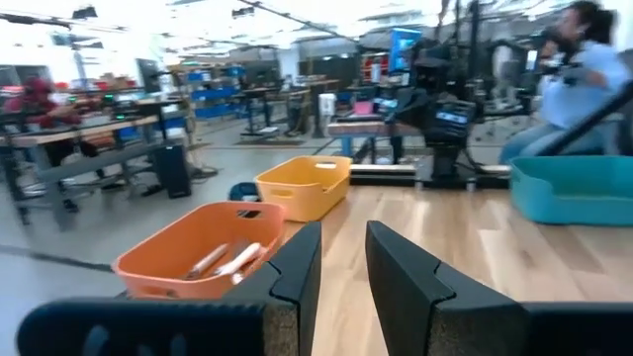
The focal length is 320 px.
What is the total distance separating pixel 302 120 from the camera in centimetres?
577.4

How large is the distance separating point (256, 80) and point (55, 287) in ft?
14.568

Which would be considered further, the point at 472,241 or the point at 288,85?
the point at 288,85

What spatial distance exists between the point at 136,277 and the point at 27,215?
3.926 metres

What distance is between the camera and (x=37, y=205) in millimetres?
3025

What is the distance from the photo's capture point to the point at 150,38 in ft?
15.622

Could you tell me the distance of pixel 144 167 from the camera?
3.839m

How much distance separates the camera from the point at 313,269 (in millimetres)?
73

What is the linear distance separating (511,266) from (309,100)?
543.7 cm

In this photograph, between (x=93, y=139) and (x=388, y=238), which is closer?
(x=388, y=238)

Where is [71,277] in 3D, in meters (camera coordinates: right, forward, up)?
(-1.620, 2.077, -0.635)

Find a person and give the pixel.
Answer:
[585, 68]

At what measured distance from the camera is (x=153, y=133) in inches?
163.22

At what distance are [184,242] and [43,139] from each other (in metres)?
2.951

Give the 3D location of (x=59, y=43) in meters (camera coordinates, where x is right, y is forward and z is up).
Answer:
(-3.266, 3.999, 1.737)

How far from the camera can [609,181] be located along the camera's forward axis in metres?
0.568

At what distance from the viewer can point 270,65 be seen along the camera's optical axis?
5.552 meters

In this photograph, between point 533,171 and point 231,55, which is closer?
point 533,171
